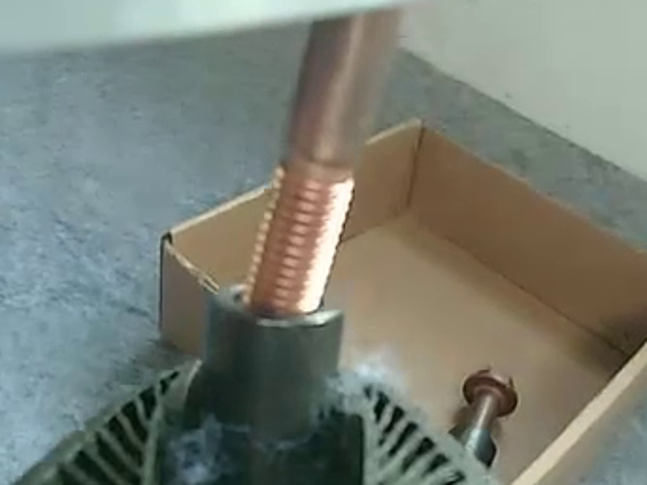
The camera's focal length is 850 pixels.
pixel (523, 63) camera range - 525mm
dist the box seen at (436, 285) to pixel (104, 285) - 148mm
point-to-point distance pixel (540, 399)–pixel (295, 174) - 267mm
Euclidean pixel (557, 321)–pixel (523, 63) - 206mm
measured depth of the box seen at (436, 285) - 390mm
